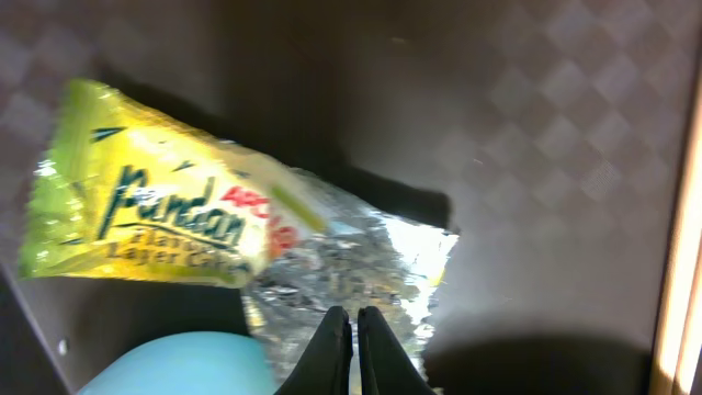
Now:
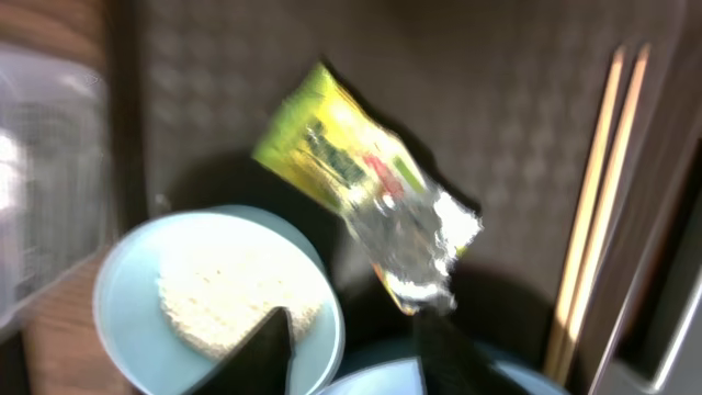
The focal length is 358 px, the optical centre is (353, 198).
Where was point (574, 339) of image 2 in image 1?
[689, 391]
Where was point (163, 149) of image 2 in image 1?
[41, 278]
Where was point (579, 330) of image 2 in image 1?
[695, 379]
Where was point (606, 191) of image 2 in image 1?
out of view
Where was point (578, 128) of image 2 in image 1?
[669, 108]
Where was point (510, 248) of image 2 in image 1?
[581, 296]
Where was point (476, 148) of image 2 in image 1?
[511, 173]
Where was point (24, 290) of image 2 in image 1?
out of view
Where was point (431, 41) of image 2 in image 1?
[408, 21]
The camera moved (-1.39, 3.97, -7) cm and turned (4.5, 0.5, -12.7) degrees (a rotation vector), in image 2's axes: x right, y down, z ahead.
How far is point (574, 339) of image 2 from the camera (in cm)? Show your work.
Same point in image 1: (689, 391)
Lens distortion: small
With the camera's turn undone = (689, 391) rotated by (-4.5, -0.5, 12.7) degrees = (646, 501)
Disparity in y = 501 − 339 = 162 px
Pixels from centre = 501 − 198 = 303 px
Depth = (focal length × move down − pixels from centre × move ahead) ÷ disparity = (358 × 3.97 − 303 × (-7)) ÷ 162 = (1421.26 − (-2121)) ÷ 162 = 3542.26 ÷ 162 = 21.9 cm
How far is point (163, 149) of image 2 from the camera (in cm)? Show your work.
Same point in image 1: (41, 278)
Lens distortion: small
With the camera's turn undone = (41, 278) rotated by (-4.5, -0.5, 12.7) degrees = (18, 235)
Disparity in x = 18 − 163 = -145 px
Pixels from centre = 18 − 353 = -335 px
Depth = (focal length × move right − pixels from centre × move ahead) ÷ disparity = (358 × (-1.39) − (-335) × (-7)) ÷ (-145) = (-497.62 − 2345) ÷ (-145) = -2842.62 ÷ (-145) = 19.6 cm
